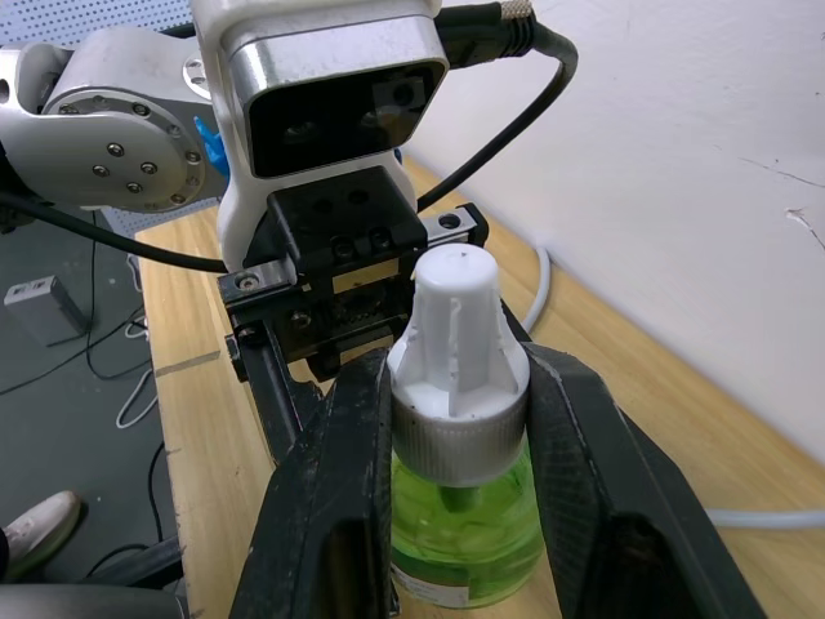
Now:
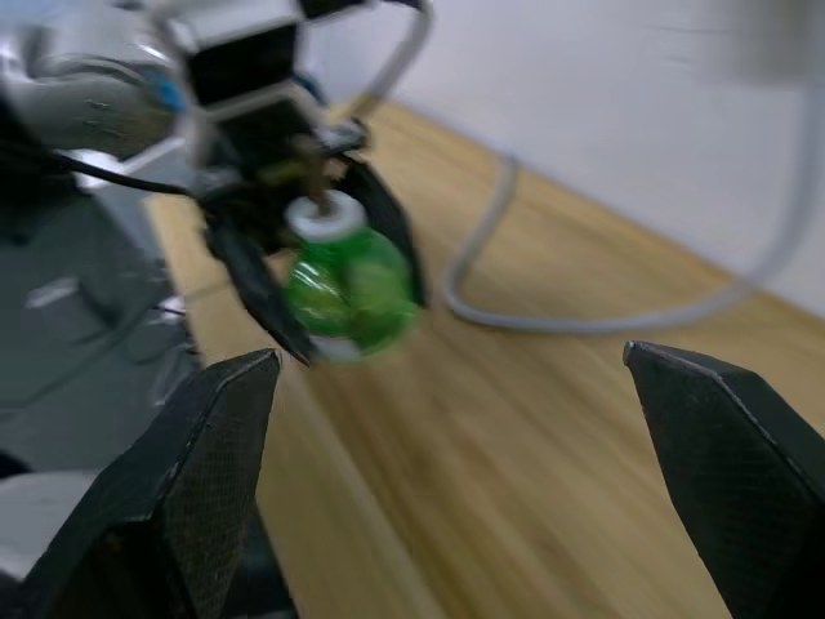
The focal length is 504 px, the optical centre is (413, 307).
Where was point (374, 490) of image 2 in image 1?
out of view
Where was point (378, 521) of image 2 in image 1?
out of view
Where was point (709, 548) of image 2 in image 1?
on the gripper
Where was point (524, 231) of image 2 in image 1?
hidden
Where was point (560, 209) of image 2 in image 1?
[601, 330]
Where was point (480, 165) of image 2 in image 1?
[514, 260]
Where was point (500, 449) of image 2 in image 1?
out of view
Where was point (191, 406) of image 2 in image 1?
on the gripper
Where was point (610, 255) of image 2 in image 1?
[657, 399]
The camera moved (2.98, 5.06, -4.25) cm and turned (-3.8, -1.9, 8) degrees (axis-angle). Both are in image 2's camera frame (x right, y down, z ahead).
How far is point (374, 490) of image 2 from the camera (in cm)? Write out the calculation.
Same point in image 1: out of view, so can't triangulate
Depth ≈ 26.0 cm
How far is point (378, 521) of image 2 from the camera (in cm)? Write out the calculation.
Same point in image 1: out of view, so can't triangulate
Depth ≈ 24.9 cm
